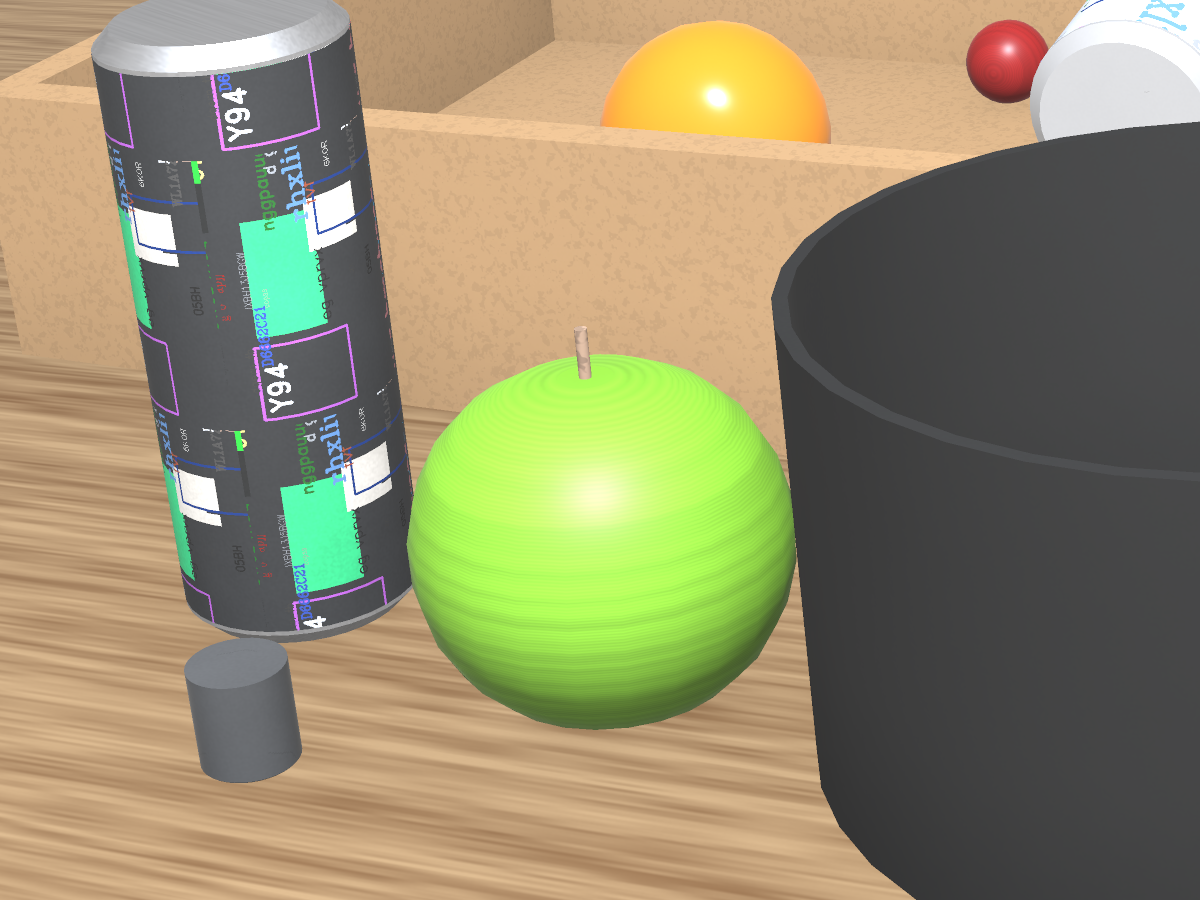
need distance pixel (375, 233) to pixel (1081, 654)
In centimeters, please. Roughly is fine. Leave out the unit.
20
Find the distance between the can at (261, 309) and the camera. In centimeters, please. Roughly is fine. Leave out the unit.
57
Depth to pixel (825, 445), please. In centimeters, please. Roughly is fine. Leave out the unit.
48
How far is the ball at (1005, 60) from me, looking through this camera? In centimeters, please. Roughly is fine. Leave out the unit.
87
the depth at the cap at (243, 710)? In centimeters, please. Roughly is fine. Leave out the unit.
55
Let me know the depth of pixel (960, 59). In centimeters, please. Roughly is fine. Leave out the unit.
93
